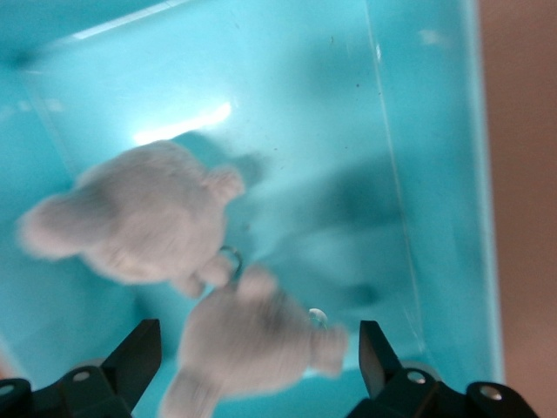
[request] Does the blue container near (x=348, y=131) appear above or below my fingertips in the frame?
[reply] The blue container near (x=348, y=131) appears above the fingertips in the frame.
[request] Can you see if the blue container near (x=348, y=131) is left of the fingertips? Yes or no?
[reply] no
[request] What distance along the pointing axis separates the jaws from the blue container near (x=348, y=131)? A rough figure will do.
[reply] Around 7 cm to go.
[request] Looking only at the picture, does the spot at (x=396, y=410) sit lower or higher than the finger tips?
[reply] In the picture, the spot at (x=396, y=410) appears lower than the finger tips.
